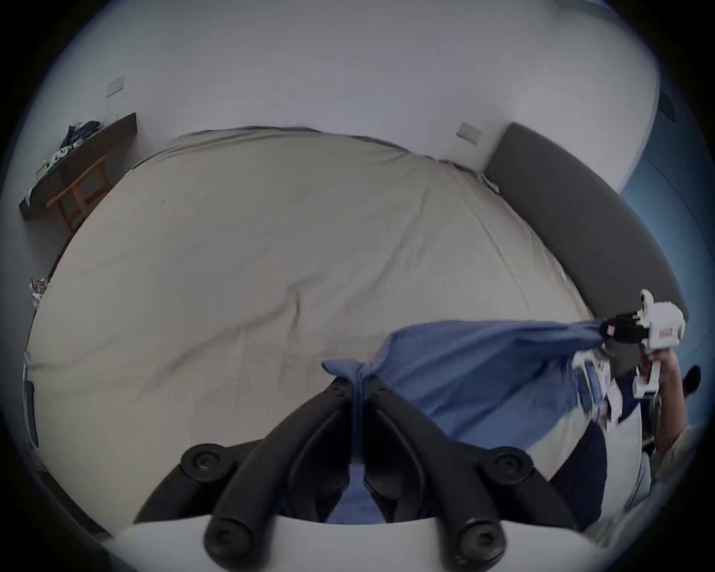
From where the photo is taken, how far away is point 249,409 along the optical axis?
0.200 metres

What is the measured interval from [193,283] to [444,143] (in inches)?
55.13

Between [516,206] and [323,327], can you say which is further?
[516,206]

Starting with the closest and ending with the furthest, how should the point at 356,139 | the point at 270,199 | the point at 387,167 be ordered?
the point at 270,199 → the point at 387,167 → the point at 356,139

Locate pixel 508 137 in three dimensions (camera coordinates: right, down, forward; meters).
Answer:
(0.964, -0.955, 0.900)

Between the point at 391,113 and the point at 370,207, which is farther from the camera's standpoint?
the point at 391,113

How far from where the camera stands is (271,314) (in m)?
0.282

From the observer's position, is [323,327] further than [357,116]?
No

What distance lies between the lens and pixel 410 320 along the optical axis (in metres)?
0.334

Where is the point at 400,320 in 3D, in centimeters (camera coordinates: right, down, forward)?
(6.8, 5.3, 33.0)

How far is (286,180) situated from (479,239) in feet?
1.935

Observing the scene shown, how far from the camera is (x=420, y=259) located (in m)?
0.437

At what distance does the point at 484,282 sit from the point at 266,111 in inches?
46.89

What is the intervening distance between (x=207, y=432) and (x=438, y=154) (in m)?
1.520

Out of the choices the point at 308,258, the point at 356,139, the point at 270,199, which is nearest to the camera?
the point at 308,258

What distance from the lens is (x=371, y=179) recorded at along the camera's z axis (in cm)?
62.9

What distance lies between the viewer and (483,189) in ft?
3.249

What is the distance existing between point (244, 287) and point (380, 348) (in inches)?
8.73

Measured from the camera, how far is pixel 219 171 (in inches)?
19.36

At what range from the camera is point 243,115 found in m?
0.734

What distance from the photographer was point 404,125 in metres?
0.934

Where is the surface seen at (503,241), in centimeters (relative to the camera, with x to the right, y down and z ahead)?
(51.8, -16.2, 63.0)

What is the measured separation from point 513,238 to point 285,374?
0.901m
